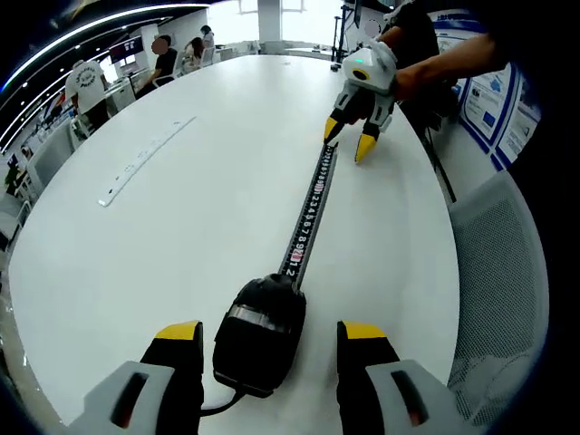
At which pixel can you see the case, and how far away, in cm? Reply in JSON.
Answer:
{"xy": [262, 334], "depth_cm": 9.5}

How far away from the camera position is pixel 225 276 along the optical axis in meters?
0.192

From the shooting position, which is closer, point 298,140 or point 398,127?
point 298,140

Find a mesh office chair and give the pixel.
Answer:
(507,272)

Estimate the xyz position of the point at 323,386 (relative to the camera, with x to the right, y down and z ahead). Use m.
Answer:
(0.045, 0.149, 0.132)

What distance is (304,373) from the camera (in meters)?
0.141

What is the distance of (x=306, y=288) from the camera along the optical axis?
18.6 centimetres

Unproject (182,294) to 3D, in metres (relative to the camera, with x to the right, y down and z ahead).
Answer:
(-0.101, 0.071, 0.180)

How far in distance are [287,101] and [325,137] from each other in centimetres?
23.0

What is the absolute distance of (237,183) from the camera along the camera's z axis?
26.1 cm

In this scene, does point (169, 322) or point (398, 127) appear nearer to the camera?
point (169, 322)

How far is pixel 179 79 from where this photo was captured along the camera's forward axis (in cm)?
77.0

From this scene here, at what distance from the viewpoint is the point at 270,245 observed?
0.694 feet

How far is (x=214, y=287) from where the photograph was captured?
0.609 ft

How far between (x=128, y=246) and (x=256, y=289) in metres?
0.215

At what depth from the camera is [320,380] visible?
136 millimetres

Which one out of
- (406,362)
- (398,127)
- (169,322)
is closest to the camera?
(406,362)

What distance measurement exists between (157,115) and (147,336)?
0.621 m

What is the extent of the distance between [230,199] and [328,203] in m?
0.128
